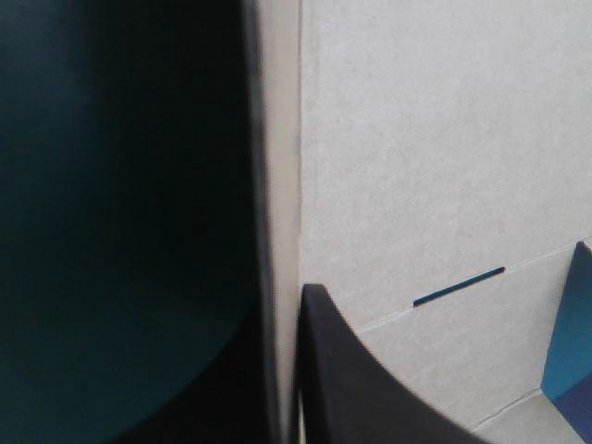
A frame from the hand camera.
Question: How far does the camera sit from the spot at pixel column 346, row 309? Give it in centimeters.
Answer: That's 20.3 centimeters.

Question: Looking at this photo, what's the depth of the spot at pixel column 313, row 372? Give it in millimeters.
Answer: 85 millimeters.

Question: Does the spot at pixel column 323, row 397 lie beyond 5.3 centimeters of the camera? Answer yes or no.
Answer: yes

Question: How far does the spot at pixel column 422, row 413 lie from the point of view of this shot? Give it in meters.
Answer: The spot at pixel column 422, row 413 sits about 0.065 meters away.

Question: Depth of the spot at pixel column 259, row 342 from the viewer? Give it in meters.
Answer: Maybe 0.087 meters.

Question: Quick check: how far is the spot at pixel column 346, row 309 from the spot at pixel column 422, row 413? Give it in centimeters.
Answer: My estimate is 13.9 centimeters.

